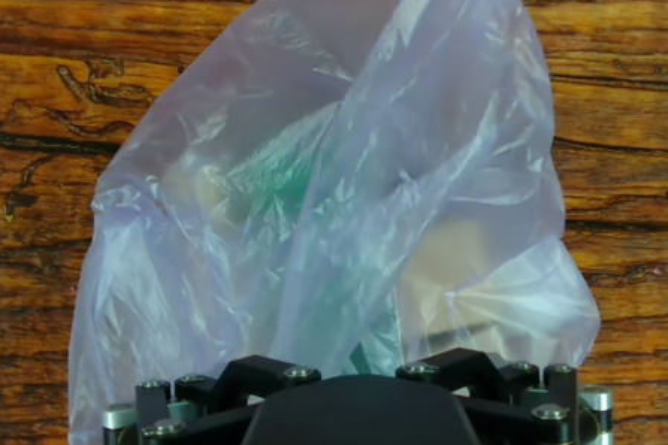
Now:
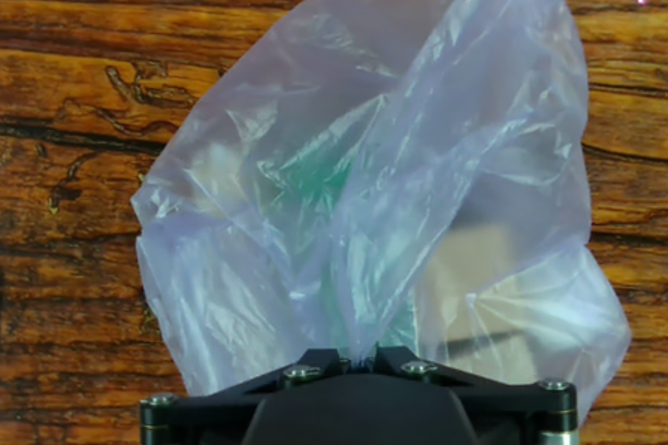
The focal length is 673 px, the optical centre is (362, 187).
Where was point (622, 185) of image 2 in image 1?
[583, 173]
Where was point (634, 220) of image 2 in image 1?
[595, 206]
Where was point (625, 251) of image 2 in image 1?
[588, 237]
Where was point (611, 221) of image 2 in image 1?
[574, 208]
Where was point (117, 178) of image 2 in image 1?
[74, 182]
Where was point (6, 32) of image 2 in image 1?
out of view
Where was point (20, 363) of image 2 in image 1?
out of view
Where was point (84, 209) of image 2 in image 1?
[41, 216]
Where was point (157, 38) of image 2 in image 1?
[111, 34]
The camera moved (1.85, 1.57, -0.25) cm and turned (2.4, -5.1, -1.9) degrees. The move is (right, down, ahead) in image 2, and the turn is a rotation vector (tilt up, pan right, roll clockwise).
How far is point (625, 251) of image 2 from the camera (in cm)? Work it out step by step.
In image 1: (588, 237)
Lens distortion: small
Without the rotation = (588, 237) rotated by (-2.4, 5.1, 1.9) degrees = (656, 277)
Parallax in x = 656 - 625 = 31 px
Pixels from centre = 656 - 362 = 294 px
Depth = (focal length * move right - pixels from centre * move ahead) / parallax = (673 * 1.85 - 294 * (-0.25)) / 31 = (1245.05 - (-73.5)) / 31 = 1318.55 / 31 = 42.5 cm
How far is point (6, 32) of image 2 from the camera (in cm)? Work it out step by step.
In image 1: out of view, so can't triangulate
Depth: about 45.6 cm
